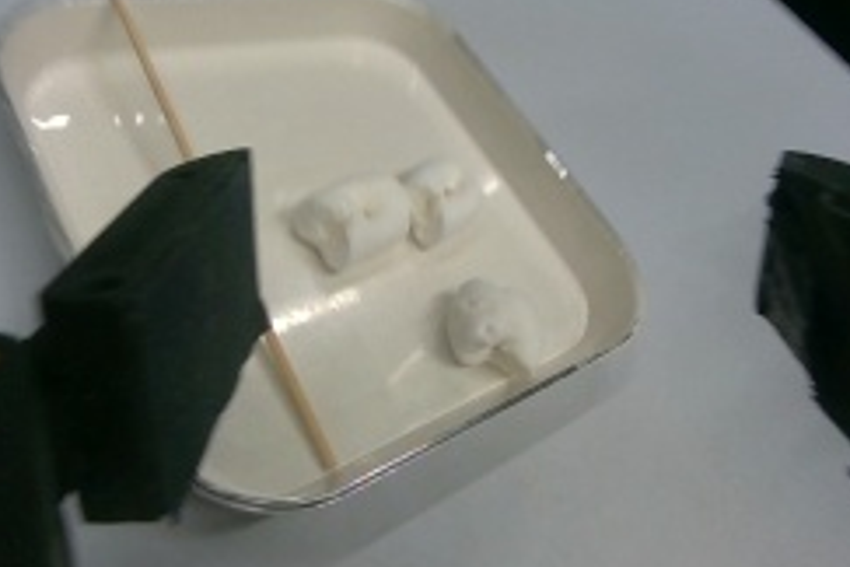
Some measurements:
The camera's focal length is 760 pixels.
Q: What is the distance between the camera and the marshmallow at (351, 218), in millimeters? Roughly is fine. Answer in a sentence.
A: That's 201 millimeters.
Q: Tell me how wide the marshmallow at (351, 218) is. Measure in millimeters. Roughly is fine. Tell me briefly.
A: The marshmallow at (351, 218): about 20 millimeters.
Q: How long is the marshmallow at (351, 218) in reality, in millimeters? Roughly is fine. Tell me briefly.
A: Looks like 32 millimeters.
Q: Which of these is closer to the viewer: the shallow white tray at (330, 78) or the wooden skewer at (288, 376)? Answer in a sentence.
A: I'd say the wooden skewer.
